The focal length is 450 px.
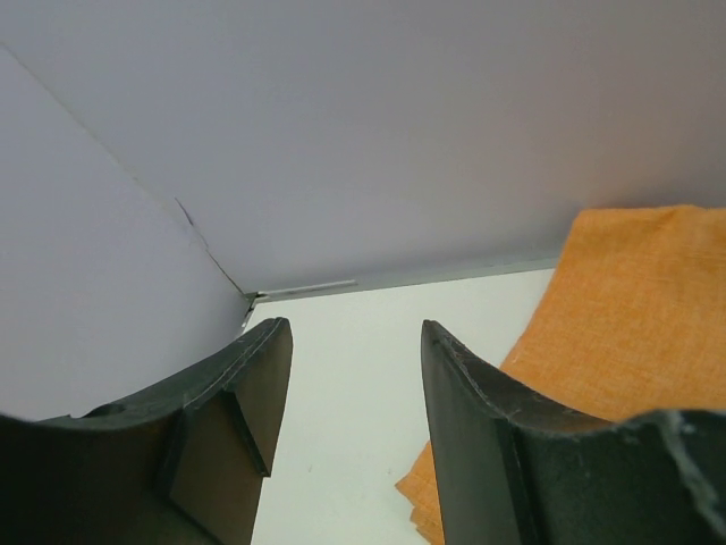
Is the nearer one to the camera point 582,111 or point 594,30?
point 594,30

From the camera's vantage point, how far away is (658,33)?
344mm

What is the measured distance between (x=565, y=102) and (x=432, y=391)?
0.383 meters

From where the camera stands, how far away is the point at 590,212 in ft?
1.543

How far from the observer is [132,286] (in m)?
0.587

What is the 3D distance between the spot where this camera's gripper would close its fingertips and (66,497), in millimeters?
106

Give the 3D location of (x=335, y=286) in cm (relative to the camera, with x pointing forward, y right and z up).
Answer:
(65.6, -3.6, -1.1)

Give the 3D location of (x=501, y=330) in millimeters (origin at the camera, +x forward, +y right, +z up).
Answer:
(469, 151, -55)

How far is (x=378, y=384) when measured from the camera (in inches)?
19.53

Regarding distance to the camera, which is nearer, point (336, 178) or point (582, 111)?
point (582, 111)

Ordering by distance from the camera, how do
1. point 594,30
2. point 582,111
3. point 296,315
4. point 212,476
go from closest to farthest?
point 212,476, point 594,30, point 582,111, point 296,315

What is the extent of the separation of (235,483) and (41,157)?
0.571 meters

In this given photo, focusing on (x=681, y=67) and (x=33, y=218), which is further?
(x=33, y=218)

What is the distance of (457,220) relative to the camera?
0.532 metres

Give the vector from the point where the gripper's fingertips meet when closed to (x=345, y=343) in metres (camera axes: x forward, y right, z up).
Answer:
(0.412, -0.013, -0.065)

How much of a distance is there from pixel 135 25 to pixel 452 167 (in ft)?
1.158

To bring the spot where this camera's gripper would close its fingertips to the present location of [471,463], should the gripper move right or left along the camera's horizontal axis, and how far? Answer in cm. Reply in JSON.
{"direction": "right", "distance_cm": 2.2}

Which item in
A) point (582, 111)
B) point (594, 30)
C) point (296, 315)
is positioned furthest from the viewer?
point (296, 315)

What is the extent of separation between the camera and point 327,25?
0.401 metres

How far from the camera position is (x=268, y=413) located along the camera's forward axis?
4.66 inches

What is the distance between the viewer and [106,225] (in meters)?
0.567

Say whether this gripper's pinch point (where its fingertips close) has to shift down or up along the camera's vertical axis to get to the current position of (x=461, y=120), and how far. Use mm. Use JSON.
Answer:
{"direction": "up", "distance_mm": 173}

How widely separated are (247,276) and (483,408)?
675 mm

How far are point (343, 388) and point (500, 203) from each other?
0.908ft

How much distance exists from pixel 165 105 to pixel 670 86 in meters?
0.509

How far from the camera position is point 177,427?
0.066m

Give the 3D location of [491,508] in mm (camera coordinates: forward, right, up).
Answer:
(66, 20, -34)
